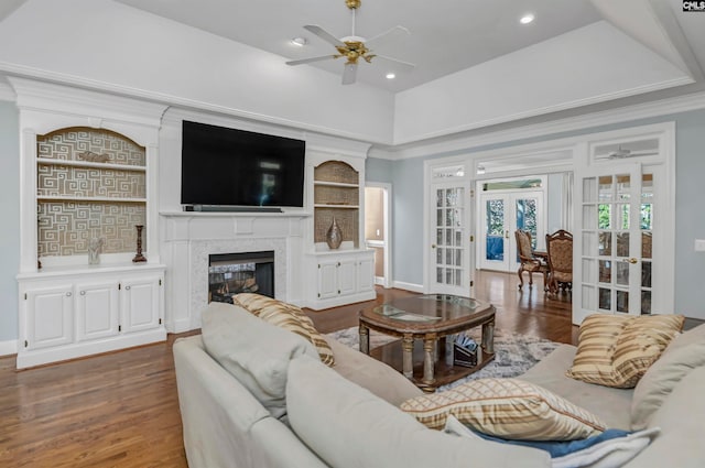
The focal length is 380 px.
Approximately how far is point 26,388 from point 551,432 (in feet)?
12.4

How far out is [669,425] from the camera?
92cm

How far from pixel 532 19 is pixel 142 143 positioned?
4.36 m

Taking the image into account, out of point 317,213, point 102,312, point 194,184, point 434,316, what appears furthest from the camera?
point 317,213

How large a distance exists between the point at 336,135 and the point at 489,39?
244 cm

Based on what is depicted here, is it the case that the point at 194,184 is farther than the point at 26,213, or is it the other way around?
the point at 194,184

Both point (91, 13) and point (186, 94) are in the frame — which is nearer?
point (91, 13)

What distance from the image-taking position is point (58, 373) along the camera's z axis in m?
3.33

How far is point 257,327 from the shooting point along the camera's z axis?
1632 millimetres

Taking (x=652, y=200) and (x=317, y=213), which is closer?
(x=652, y=200)

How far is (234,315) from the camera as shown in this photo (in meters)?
1.86

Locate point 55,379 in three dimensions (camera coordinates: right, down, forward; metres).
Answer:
(-2.49, 1.22, 3.21)

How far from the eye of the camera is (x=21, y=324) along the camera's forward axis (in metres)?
3.44

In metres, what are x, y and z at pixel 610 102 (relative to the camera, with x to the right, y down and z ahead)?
(2.91, -1.48, 4.31)

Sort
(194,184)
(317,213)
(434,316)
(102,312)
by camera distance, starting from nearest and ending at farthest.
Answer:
(434,316) < (102,312) < (194,184) < (317,213)

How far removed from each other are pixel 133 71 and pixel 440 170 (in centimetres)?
466

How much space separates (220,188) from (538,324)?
4.34 metres

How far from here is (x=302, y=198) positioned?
18.4 feet

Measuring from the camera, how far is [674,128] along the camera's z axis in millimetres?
4238

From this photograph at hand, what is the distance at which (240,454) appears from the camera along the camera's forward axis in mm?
1269

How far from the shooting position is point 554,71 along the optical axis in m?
4.44

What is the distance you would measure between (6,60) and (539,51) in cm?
535

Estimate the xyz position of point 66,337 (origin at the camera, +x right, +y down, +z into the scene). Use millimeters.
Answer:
(-2709, 981, 3625)
